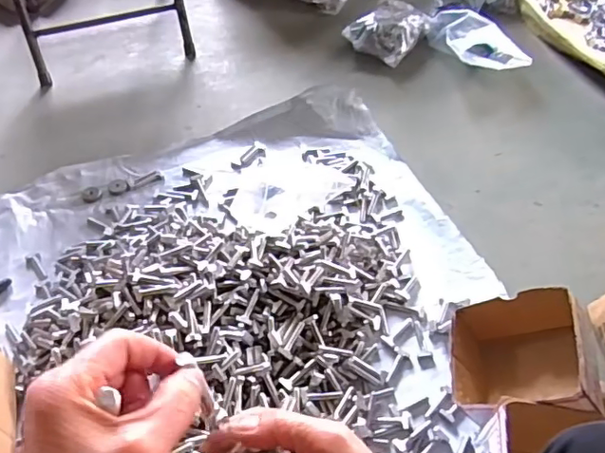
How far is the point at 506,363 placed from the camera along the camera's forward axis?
715 mm

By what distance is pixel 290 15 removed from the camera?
1314 mm

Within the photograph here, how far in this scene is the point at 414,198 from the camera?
3.056ft

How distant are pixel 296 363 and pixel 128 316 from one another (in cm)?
22.4

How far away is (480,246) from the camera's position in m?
0.884

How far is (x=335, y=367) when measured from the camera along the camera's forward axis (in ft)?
2.346

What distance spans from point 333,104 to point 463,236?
1.164ft

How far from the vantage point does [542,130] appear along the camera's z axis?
1.044m

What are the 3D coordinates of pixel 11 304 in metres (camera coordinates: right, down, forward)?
(-0.431, 0.116, 0.808)

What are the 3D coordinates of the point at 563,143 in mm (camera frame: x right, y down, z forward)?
(474, -150, 1012)

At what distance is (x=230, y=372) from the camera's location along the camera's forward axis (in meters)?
0.685

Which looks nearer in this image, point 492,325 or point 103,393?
point 103,393

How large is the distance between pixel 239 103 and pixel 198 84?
0.379 ft

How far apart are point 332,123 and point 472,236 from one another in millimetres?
330

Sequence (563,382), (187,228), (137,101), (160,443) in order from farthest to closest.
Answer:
(137,101), (187,228), (563,382), (160,443)

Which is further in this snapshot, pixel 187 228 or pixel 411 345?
pixel 187 228

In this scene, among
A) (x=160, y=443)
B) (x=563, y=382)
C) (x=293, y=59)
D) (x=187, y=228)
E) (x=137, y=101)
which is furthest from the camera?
(x=293, y=59)

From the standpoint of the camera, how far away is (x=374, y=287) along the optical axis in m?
0.802

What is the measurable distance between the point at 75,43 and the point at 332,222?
2.471 ft

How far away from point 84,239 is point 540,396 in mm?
697

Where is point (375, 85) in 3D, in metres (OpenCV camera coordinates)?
(0.151, -0.291, 1.147)

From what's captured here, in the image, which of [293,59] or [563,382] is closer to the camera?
[563,382]

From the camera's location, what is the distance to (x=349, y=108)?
1042mm
